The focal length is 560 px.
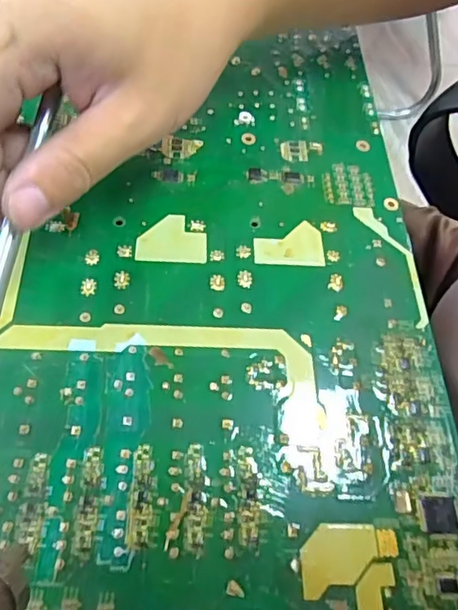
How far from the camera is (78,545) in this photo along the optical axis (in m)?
0.198

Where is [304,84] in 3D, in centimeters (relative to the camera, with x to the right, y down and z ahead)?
(4.3, -13.0, 30.9)

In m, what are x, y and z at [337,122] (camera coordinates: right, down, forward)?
(0.059, -0.104, 0.302)

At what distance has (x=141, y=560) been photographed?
0.652 feet

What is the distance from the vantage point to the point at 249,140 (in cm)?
28.7

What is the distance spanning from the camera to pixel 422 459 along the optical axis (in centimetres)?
22.6

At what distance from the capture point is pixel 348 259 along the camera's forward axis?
0.857ft

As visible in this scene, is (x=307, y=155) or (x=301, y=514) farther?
(x=307, y=155)

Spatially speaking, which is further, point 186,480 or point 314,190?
point 314,190

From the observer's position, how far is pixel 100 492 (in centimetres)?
20.5

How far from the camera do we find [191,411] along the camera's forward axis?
0.728ft

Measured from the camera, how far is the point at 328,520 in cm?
21.3

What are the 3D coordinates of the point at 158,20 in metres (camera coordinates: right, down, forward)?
(-0.025, -0.099, 0.179)

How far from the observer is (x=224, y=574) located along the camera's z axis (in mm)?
200

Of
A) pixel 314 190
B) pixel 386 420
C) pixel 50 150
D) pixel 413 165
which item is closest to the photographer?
pixel 50 150

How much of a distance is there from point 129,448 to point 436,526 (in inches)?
4.44

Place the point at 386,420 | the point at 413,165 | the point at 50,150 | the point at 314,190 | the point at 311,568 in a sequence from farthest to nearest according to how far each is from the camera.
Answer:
the point at 413,165 > the point at 314,190 > the point at 386,420 > the point at 311,568 > the point at 50,150

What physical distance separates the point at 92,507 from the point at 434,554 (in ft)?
0.393

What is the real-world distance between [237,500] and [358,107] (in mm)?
219

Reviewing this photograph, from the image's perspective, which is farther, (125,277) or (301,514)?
(125,277)

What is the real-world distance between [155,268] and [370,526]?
0.424ft

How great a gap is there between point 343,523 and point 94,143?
0.162m

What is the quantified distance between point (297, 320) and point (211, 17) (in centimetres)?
12.9
